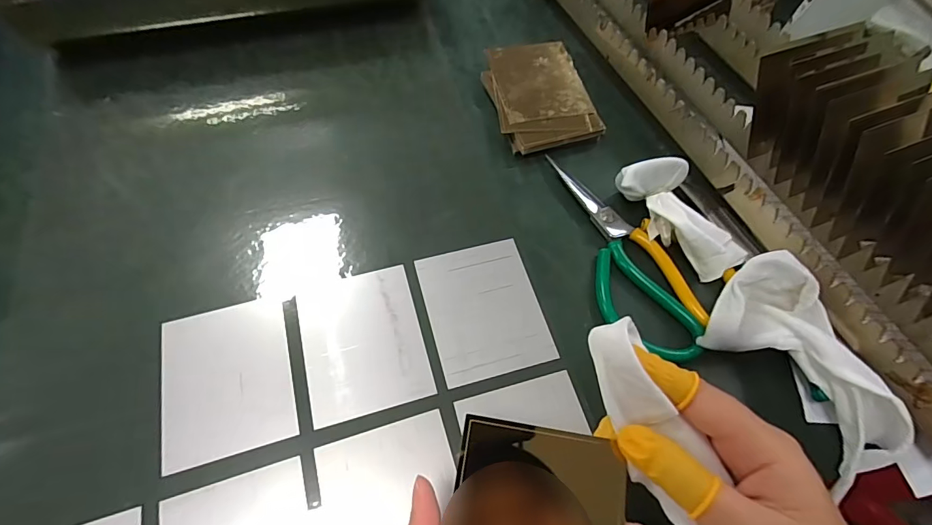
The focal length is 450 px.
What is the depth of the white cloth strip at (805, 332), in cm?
28.4
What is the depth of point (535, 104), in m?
0.411
